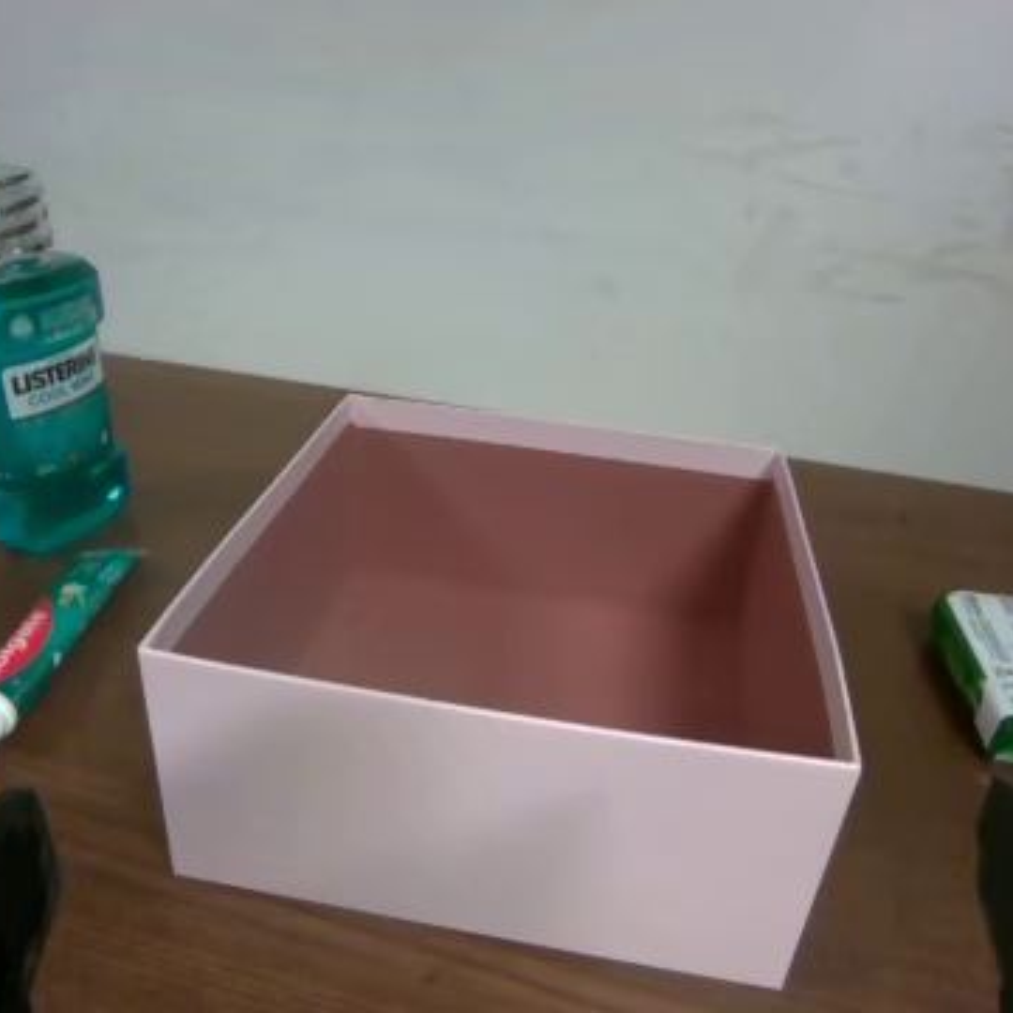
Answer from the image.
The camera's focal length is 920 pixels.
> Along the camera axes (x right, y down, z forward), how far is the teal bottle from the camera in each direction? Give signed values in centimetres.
(-21.2, -5.6, 41.4)
